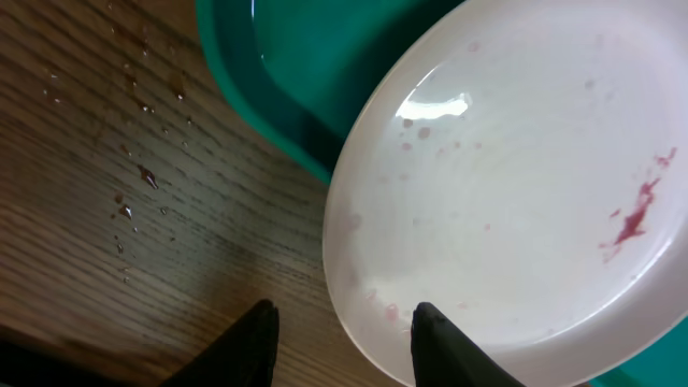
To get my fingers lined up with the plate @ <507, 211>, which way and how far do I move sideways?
right: 7.1 cm
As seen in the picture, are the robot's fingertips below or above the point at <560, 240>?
below
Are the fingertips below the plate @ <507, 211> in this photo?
yes
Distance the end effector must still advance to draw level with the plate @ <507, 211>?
about 6.2 cm
